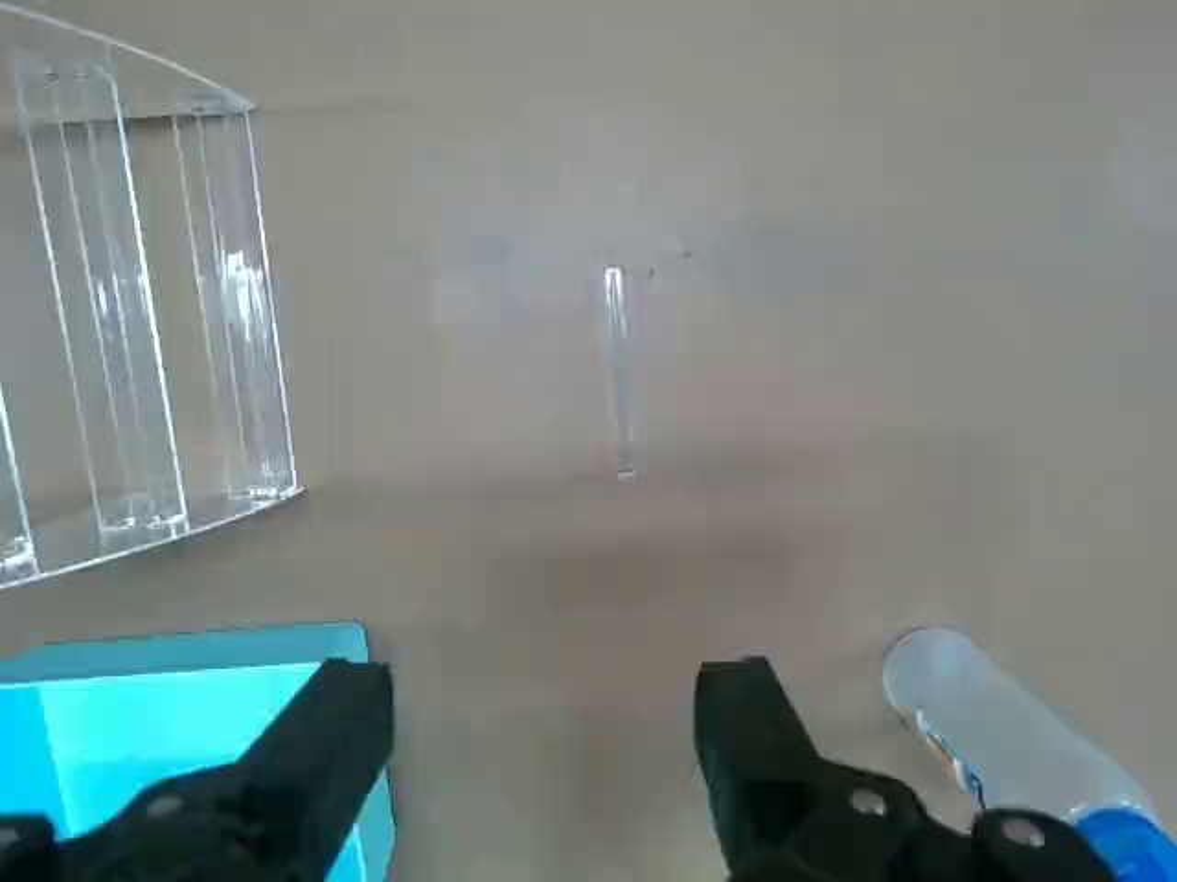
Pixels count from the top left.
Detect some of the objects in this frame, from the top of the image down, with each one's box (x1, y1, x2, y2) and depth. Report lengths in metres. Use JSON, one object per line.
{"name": "clear acrylic rack", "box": [0, 2, 300, 586], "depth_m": 0.596}
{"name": "clear plastic tube", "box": [18, 62, 188, 533], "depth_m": 0.564}
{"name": "clear plastic tube", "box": [173, 108, 296, 500], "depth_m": 0.565}
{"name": "clear plastic tube", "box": [603, 266, 638, 480], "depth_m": 0.591}
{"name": "clear plastic tube", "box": [0, 390, 37, 584], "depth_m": 0.601}
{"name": "blue plastic box", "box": [0, 623, 395, 882], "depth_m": 0.637}
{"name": "clear plastic bottle", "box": [883, 627, 1177, 882], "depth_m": 0.457}

